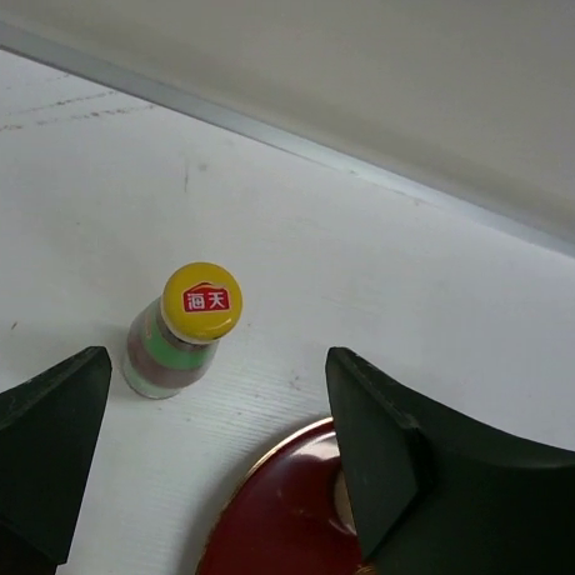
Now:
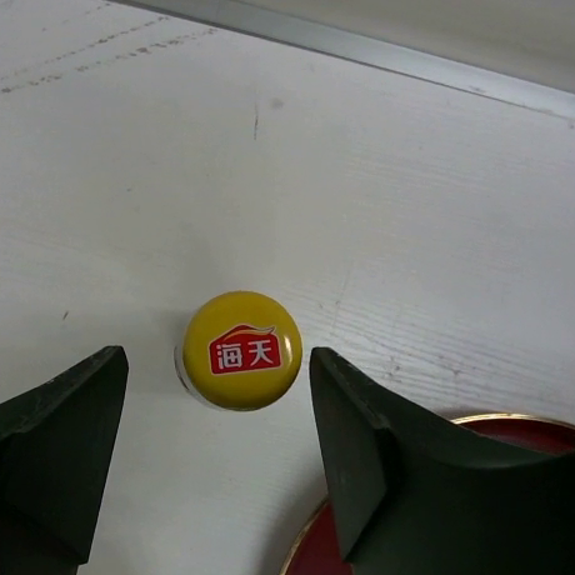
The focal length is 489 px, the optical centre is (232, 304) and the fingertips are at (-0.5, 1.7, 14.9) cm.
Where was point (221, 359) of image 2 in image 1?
[190, 303]
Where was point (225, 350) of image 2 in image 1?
[193, 297]
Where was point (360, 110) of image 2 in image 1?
[268, 178]
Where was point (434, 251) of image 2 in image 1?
[323, 288]
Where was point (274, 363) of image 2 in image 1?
[225, 307]
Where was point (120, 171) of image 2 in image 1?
[70, 208]
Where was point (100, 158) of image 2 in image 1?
[53, 195]
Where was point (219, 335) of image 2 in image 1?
[189, 288]
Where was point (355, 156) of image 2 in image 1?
[263, 212]
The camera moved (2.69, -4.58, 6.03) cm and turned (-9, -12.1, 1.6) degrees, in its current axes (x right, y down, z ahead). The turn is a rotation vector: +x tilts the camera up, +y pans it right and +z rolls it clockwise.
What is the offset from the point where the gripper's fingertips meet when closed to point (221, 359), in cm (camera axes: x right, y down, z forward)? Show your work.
Same point in image 1: (190, 303)
Lens distortion: small
With the camera's turn undone = (190, 303) rotated by (9, 12.1, -1.6) degrees = (293, 225)
Disparity in y = 225 - 359 = -134 px
Pixels from centre = 225 - 304 = -79 px
Depth = (focal length * move down - pixels from centre * move ahead) / disparity = (489 * (-4.58) - (-79) * 6.03) / (-134) = (-2239.62 - (-476.37)) / (-134) = -1763.25 / (-134) = 13.2 cm
Right of the camera = (x - centre x) * depth / focal length = (221 - 232) * 13.2 / 489 = -0.3 cm
Down from the camera = (y - centre y) * depth / focal length = (359 - 304) * 13.2 / 489 = 1.5 cm
From the fingertips = (right, down, depth) - fingertips = (-0.3, 1.5, 13.2) - (-0.5, 1.7, 14.9) = (0.2, -0.2, -1.7) cm
Would closing now pinch that exact spot? maybe
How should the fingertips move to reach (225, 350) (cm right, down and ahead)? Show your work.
Same point in image 1: (193, 297)
Lens distortion: small
With the camera's turn undone = (193, 297) rotated by (9, 12.1, -1.6) degrees = (296, 218)
Disparity in y = 218 - 350 = -132 px
Pixels from centre = 218 - 304 = -86 px
Depth = (focal length * move down - pixels from centre * move ahead) / disparity = (489 * (-4.58) - (-86) * 6.03) / (-132) = (-2239.62 - (-518.58)) / (-132) = -1721.04 / (-132) = 13.0 cm
Right of the camera = (x - centre x) * depth / focal length = (225 - 232) * 13.0 / 489 = -0.2 cm
Down from the camera = (y - centre y) * depth / focal length = (350 - 304) * 13.0 / 489 = 1.2 cm
From the fingertips = (right, down, depth) - fingertips = (-0.2, 1.2, 13.0) - (-0.5, 1.7, 14.9) = (0.3, -0.5, -1.9) cm
Would closing now pinch that exact spot? maybe
